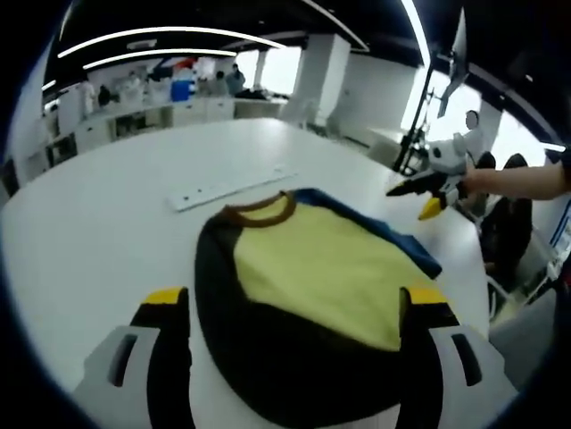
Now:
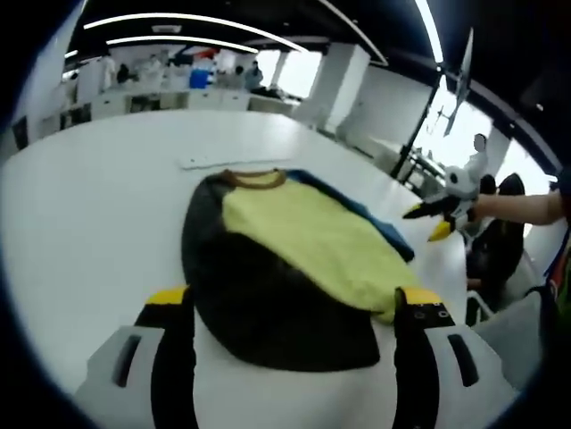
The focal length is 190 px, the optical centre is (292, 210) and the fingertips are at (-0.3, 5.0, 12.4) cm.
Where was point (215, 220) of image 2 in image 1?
[231, 285]
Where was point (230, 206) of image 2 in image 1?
[243, 262]
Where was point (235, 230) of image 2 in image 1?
[259, 298]
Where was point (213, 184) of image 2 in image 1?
[217, 230]
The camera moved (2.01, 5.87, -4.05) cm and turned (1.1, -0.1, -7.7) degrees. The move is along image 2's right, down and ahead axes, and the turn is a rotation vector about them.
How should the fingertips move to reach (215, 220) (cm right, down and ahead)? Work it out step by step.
Same point in image 1: (231, 285)
Lens distortion: too large to triangulate
Depth ≈ 21.1 cm
Right of the camera ≈ -9.1 cm
Down from the camera ≈ 1.1 cm
From the fingertips = (right, down, depth) - fingertips = (-9.1, 1.1, 21.1) - (-0.3, 5.0, 12.4) = (-8.8, -3.9, 8.7) cm
Between the fingers? no
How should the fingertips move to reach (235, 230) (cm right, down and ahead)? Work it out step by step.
Same point in image 1: (259, 298)
Lens distortion: too large to triangulate
Depth ≈ 20.3 cm
Right of the camera ≈ -6.3 cm
Down from the camera ≈ 2.1 cm
From the fingertips = (right, down, depth) - fingertips = (-6.3, 2.1, 20.3) - (-0.3, 5.0, 12.4) = (-6.0, -2.9, 7.9) cm
Between the fingers? no
